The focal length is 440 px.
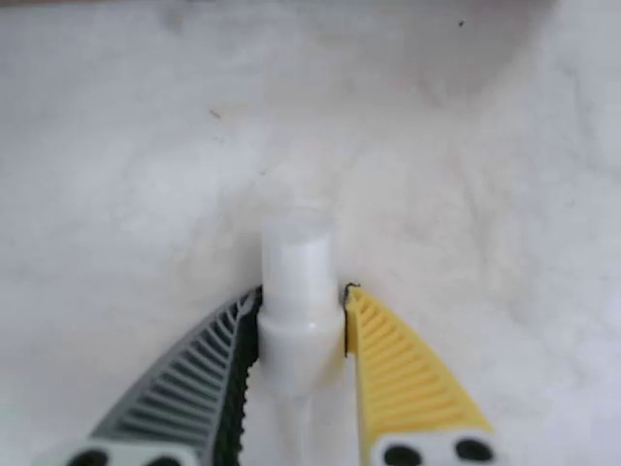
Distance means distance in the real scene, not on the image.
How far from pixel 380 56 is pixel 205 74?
0.159 ft

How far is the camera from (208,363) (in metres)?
0.093

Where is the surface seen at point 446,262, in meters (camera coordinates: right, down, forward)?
(0.040, 0.008, 0.129)

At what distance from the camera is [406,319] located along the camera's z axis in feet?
0.432

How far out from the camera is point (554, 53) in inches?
4.72

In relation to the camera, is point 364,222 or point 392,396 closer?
point 392,396

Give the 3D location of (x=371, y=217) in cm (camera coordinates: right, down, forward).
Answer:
(1.7, -0.5, 12.7)

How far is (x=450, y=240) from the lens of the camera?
128mm

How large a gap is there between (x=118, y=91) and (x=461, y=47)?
0.094 m

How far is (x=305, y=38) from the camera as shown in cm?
12.0

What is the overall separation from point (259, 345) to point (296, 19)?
8.8cm

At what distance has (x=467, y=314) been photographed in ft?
0.433

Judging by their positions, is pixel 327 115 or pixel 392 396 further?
pixel 327 115

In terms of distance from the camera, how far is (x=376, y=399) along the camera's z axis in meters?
0.087

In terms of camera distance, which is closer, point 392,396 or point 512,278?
point 392,396

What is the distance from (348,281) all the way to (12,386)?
10.5 cm

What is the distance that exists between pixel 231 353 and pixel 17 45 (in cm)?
10.2

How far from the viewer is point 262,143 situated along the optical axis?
12.4 cm

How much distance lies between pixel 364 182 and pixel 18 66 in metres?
0.100

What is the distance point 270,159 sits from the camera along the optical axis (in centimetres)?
12.5

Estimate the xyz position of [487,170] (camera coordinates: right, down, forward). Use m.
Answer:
(0.050, -0.018, 0.124)
